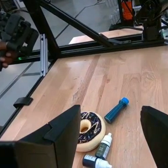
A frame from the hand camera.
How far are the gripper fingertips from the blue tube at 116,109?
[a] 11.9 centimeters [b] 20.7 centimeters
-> b
